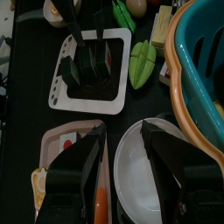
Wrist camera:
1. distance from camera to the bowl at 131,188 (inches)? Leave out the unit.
10.3
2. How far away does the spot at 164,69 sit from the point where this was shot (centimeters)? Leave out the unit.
29.6
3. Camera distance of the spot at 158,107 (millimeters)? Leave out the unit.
303
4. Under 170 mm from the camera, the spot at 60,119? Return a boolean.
False
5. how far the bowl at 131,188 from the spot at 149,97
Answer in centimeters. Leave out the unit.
15.1
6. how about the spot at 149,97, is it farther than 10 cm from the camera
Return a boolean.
True
